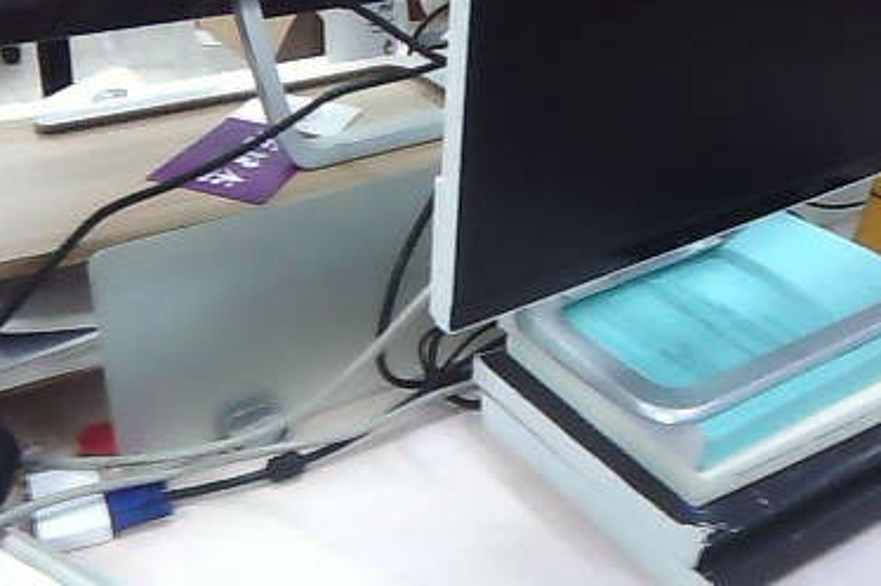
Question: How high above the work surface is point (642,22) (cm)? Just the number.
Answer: 30.9

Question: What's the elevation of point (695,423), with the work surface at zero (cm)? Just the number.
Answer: 9.6

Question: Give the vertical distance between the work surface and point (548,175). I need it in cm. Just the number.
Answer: 24.6

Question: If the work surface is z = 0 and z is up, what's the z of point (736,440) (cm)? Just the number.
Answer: 8.0

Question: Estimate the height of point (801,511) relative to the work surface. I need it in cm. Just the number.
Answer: 3.4

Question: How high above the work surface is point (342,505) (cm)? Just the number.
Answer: 0.0

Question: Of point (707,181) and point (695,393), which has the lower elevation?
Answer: point (695,393)

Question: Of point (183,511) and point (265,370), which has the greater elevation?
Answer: point (265,370)

